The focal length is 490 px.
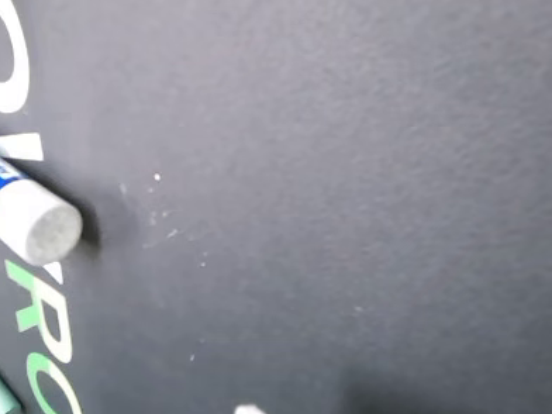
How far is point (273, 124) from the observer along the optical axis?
88 mm

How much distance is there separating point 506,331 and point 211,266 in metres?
0.057

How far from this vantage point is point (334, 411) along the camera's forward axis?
0.103 meters

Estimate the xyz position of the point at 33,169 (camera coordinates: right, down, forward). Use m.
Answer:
(-0.073, -0.011, 0.138)

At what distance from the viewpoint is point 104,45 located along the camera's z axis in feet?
0.341

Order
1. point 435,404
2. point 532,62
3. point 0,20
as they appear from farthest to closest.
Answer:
1. point 0,20
2. point 435,404
3. point 532,62

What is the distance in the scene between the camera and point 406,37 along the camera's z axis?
0.234 ft

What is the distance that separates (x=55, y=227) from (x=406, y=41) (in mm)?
96

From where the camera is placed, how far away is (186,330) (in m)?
0.122

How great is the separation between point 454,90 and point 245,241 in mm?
48

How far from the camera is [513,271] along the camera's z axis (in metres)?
0.075

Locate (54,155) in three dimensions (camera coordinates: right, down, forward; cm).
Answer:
(-6.2, -1.4, 13.0)

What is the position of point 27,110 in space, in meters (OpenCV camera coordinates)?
(-0.070, -0.027, 0.130)

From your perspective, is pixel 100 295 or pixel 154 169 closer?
pixel 154 169

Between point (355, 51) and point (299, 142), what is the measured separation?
18mm

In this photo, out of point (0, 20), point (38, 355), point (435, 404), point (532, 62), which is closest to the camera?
point (532, 62)

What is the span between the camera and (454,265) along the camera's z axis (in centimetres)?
7.9

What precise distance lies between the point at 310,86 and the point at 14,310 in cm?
15.9

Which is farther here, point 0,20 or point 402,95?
point 0,20

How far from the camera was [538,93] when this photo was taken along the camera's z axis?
66 mm

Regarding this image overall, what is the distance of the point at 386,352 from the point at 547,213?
0.119ft

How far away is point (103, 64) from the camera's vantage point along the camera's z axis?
106mm

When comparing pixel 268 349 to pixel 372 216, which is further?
pixel 268 349
